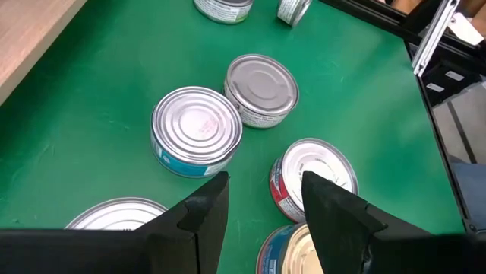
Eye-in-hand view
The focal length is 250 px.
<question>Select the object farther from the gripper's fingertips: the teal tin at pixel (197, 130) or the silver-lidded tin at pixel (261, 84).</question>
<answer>the silver-lidded tin</answer>
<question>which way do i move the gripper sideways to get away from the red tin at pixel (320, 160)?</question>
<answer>left</answer>
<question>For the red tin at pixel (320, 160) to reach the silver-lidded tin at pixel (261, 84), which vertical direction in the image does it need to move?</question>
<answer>up</answer>
